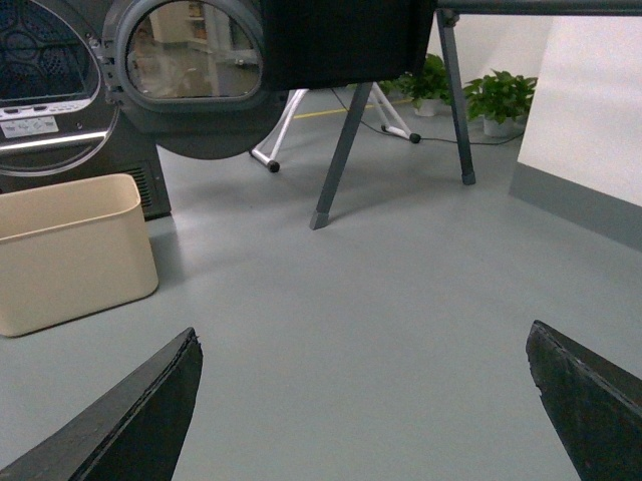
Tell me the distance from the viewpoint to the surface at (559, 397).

Its depth is about 87 millimeters.

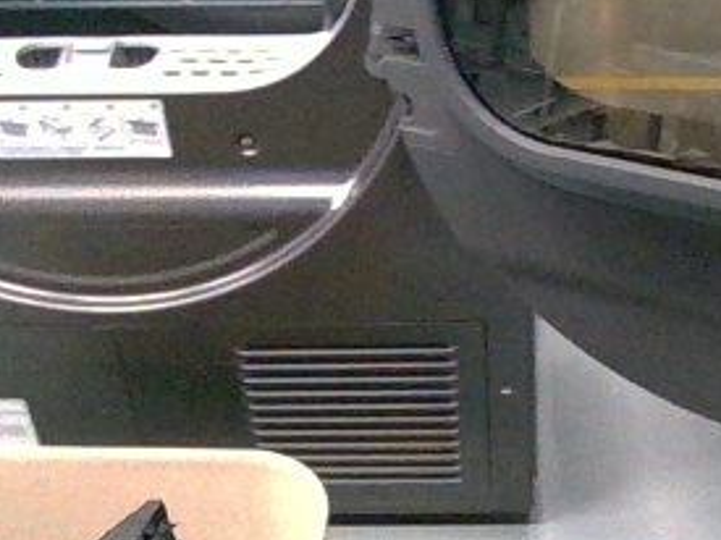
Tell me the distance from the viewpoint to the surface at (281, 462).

Its depth is about 610 millimeters.

